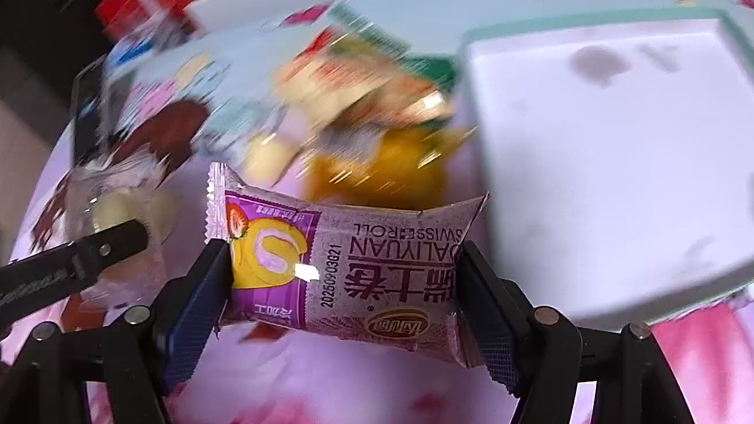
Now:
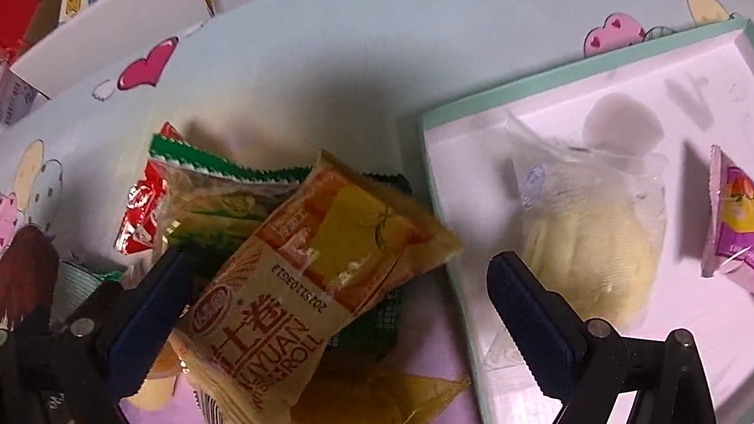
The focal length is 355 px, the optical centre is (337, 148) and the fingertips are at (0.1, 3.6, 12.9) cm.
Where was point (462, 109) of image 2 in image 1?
[487, 33]
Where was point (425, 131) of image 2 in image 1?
[467, 44]
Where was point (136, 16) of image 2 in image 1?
out of view
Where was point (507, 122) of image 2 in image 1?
[516, 52]
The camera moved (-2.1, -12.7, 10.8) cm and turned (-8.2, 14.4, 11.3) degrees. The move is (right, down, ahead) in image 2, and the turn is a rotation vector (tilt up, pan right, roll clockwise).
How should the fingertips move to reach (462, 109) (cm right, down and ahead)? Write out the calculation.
Same point in image 1: (487, 33)
Lens distortion: too large to triangulate
Estimated depth ≈ 14.6 cm
Right of the camera ≈ 5.4 cm
Down from the camera ≈ -1.7 cm
Offset = (right, down, depth) - fingertips = (5.4, -1.7, 14.6) - (0.1, 3.6, 12.9) = (5.3, -5.3, 1.7) cm
Is that point where the fingertips would close? no
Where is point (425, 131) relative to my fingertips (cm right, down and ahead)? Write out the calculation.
Same point in image 1: (467, 44)
Lens distortion: too large to triangulate
Estimated depth ≈ 14.6 cm
Right of the camera = (x - centre x) * depth / focal length = (425 - 337) * 14.6 / 355 = 3.6 cm
Down from the camera = (y - centre y) * depth / focal length = (131 - 148) * 14.6 / 355 = -0.7 cm
Offset = (right, down, depth) - fingertips = (3.6, -0.7, 14.6) - (0.1, 3.6, 12.9) = (3.5, -4.3, 1.7) cm
Is that point where the fingertips would close? no
